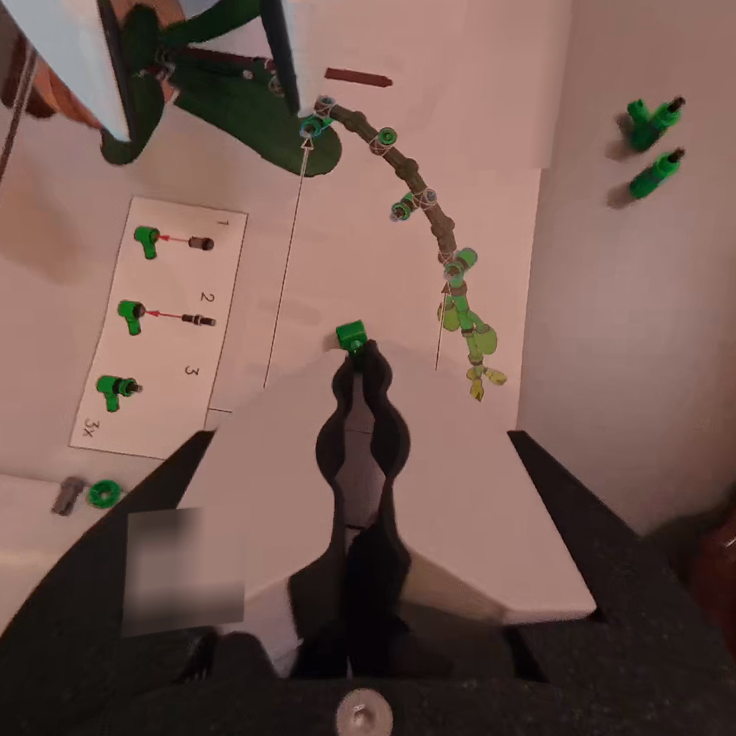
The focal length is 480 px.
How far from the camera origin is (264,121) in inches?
6.36

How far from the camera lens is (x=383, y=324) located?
0.495ft

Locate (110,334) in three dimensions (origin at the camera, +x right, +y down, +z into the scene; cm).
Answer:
(-7.8, -1.0, 14.5)

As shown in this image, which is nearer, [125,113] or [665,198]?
[125,113]

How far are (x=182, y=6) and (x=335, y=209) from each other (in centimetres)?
8.9

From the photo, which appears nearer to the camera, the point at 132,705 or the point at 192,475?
the point at 132,705

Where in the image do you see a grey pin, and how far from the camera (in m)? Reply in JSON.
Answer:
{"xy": [68, 496], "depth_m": 0.133}

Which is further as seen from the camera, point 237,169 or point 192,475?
point 237,169

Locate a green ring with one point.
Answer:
(103, 494)

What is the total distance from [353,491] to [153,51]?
15.8 cm

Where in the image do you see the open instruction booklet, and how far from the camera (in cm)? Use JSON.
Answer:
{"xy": [383, 35], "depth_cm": 17.0}

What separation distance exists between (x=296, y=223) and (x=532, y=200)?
0.078 m

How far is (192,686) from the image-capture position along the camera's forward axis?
5.0cm

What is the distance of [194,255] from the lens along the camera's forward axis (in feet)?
0.497

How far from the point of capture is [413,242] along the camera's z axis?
0.157m

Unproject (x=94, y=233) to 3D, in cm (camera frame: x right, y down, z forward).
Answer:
(-8.5, -4.1, 15.1)

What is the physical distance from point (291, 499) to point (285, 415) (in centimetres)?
2.3

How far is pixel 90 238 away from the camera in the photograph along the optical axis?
0.151 metres

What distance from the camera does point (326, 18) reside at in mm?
109

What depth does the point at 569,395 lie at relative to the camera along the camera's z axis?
0.150m
